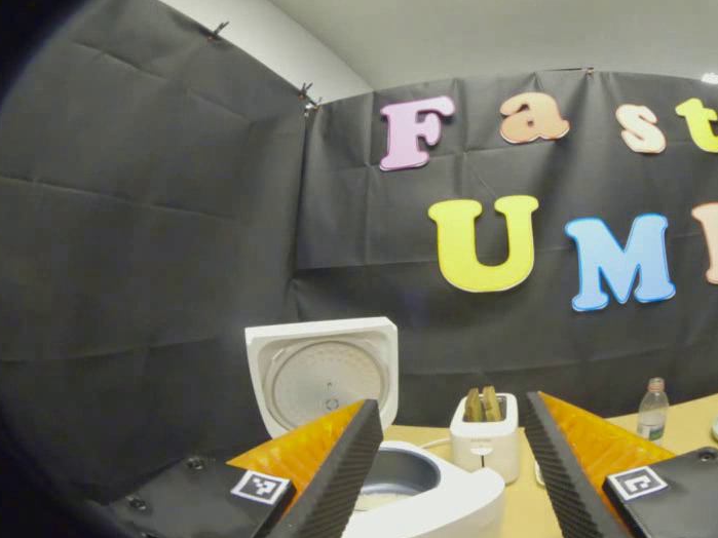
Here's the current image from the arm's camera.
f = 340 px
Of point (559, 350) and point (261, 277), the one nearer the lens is point (559, 350).
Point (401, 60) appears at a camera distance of 2.527 m.
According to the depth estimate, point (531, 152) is 0.885 m from the camera.
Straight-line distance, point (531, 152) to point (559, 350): 0.721 m.
